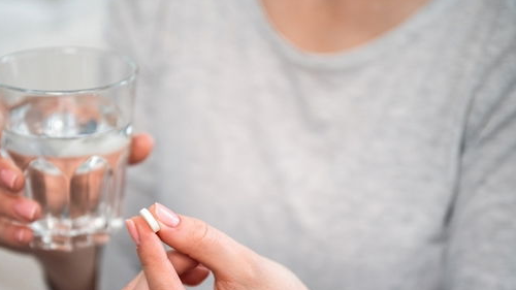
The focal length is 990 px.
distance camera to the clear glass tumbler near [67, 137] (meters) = 0.561
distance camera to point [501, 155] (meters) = 0.621
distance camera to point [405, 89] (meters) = 0.661
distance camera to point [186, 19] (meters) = 0.741
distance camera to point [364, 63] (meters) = 0.668
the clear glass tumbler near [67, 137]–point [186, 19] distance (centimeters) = 21.8
